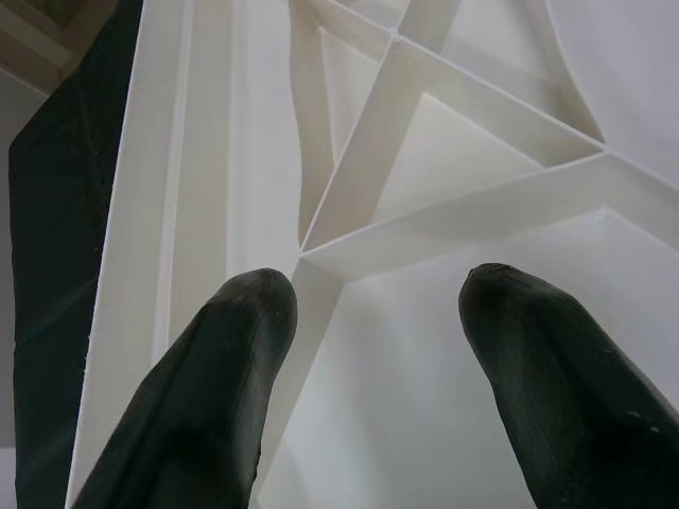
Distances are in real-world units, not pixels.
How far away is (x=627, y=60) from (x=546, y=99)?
0.073 ft

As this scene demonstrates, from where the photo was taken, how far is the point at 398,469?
121 mm

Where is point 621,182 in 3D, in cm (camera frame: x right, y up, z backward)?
(7.2, 1.8, -10.9)

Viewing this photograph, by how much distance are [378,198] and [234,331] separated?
0.320 ft

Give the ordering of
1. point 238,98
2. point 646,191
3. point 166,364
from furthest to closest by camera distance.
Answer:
1. point 238,98
2. point 646,191
3. point 166,364

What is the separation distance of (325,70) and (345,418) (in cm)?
14.6

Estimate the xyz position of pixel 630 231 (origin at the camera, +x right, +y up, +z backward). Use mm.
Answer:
(78, 6, -114)

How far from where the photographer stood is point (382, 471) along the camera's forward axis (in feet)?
0.408

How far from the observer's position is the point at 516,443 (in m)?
0.077

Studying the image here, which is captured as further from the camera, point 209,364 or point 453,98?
point 453,98

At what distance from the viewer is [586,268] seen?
117 millimetres

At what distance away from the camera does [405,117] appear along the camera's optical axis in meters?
0.163

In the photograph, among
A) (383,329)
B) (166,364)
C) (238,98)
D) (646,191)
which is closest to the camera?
(166,364)

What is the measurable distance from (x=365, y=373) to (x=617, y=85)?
0.112 metres

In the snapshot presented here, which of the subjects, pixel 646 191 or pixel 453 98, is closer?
pixel 646 191

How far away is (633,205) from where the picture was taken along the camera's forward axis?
11.0 cm

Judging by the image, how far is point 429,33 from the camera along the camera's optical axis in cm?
15.8

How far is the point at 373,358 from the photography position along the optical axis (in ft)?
0.452

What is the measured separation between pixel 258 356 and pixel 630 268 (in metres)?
0.099

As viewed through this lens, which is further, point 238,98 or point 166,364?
point 238,98

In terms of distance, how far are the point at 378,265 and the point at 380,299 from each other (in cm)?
1.2

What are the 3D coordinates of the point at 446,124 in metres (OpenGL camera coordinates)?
(0.039, 0.048, -0.158)

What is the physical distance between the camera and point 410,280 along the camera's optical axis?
0.152m
